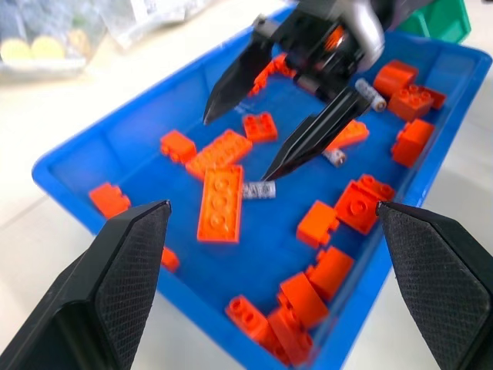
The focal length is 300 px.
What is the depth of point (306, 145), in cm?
19.2
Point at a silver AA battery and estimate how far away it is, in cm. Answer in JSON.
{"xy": [377, 100], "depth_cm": 31.1}
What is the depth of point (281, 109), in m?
0.326
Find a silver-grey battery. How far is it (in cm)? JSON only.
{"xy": [263, 189], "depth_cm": 24.5}
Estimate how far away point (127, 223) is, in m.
0.075
